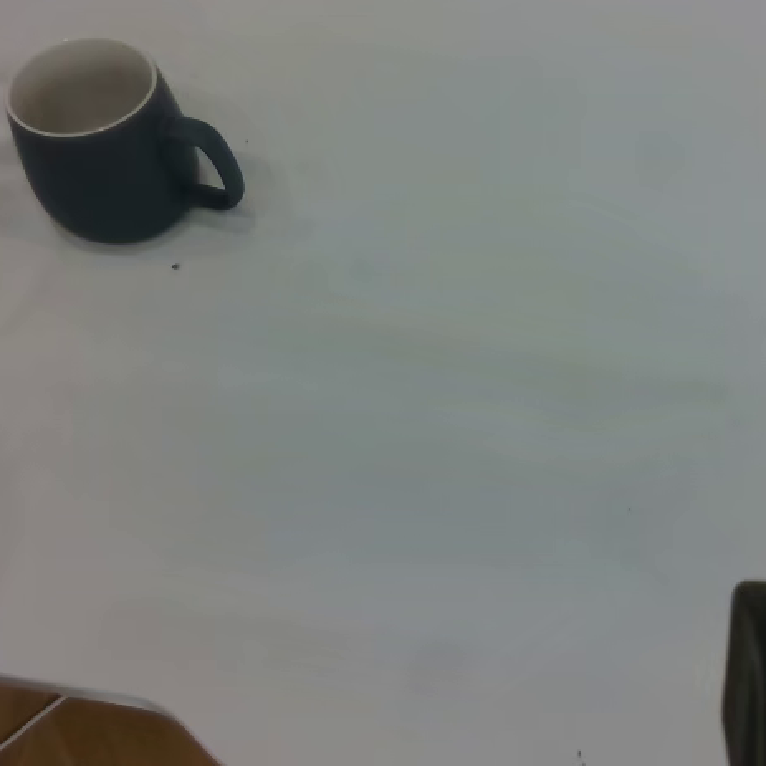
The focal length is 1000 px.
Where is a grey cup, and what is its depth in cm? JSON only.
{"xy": [101, 136], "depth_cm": 50.2}
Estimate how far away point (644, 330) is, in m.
0.55
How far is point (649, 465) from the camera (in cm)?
50.8
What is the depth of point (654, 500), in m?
0.50
